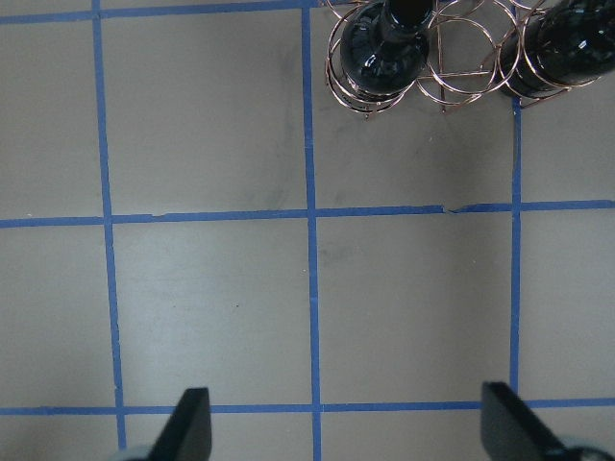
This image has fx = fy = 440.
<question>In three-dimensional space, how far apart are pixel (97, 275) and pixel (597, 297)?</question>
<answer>approx 60.2 centimeters</answer>
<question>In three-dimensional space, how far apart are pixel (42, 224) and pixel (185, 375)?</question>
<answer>approx 25.4 centimeters</answer>
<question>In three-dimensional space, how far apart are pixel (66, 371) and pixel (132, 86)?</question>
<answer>approx 36.0 centimeters</answer>
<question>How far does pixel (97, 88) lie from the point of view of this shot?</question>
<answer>The depth is 52.3 centimeters.</answer>
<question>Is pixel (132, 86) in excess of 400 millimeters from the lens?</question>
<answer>yep</answer>
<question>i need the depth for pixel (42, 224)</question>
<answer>That's 53.9 centimeters.</answer>
